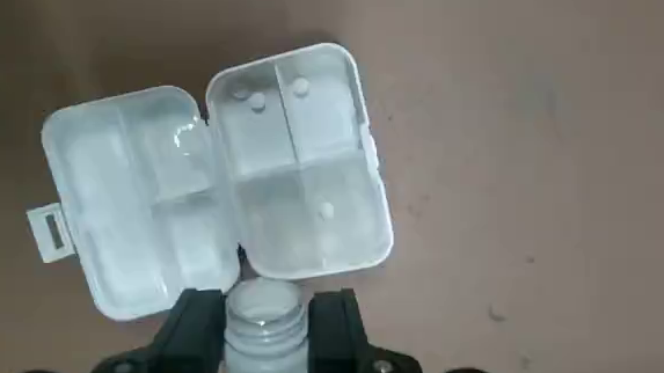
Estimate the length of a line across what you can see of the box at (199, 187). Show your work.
Real size ≈ 16.3 cm
Edge pixels: (30, 224), (375, 149)
Size in the image = √((375 − 30)² + (224 − 149)²) = 353 px
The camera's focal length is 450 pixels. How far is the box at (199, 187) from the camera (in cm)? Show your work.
Depth = focal length × real size ÷ size in the image = 450 × 16.3 ÷ 353 = 20.8 cm
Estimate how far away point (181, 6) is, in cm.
22.5
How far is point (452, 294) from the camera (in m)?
0.248
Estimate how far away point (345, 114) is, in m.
0.215
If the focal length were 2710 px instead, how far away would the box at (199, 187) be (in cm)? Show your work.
Depth = focal length × real size ÷ size in the image = 2710 × 16.3 ÷ 353 = 125.1 cm
